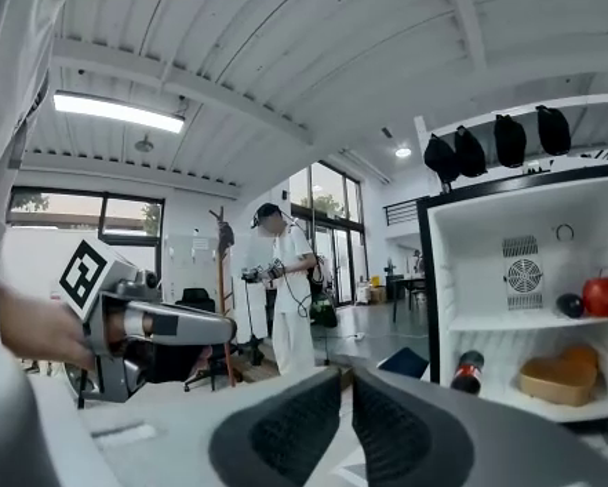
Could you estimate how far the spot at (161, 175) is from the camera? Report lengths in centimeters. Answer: Around 289.1 cm.
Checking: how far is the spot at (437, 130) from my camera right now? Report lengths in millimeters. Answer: Around 924 mm.
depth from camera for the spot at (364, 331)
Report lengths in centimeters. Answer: Around 269.3 cm.
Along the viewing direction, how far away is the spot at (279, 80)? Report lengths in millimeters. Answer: Around 1707 mm.
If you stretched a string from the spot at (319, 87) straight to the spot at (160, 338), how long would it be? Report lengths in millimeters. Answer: Around 2276 mm.
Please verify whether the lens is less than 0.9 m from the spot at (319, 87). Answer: No.
